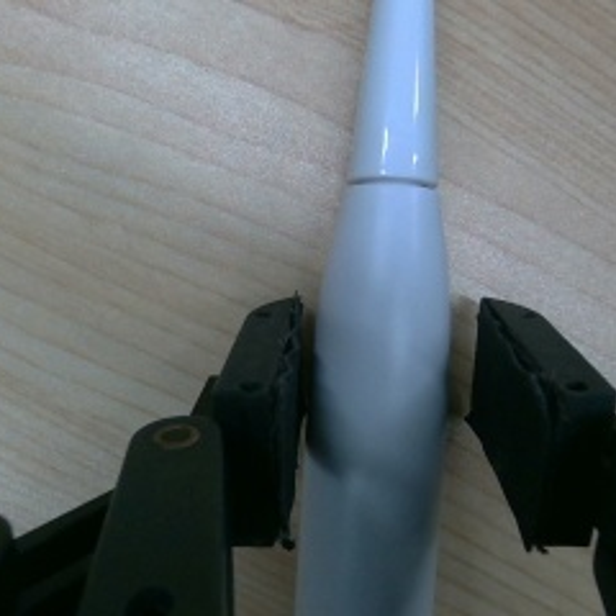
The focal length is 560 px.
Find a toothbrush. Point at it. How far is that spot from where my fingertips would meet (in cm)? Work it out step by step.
Where the fingertips would meet: pixel (387, 340), depth ≈ 11.2 cm
Toothbrush: pixel (376, 429), depth ≈ 8.1 cm
Ahead = object depth - fingertip depth = 8.1 - 11.2 = -3.1 cm
Right of the fingertips ≈ -0.4 cm
Down from the fingertips ≈ 1.1 cm
Distance = √(ahead² + right² + down²) = √((-3.1)² + (-0.4)² + 1.1²) = 3.3 cm
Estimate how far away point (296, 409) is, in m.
0.08
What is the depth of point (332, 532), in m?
0.08
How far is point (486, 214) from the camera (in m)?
0.11
